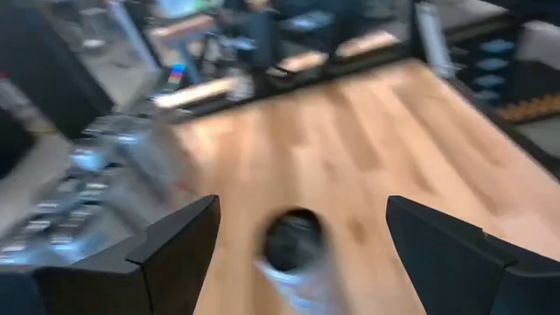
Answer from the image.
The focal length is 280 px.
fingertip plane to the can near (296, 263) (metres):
0.065
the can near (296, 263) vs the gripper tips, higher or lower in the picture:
lower
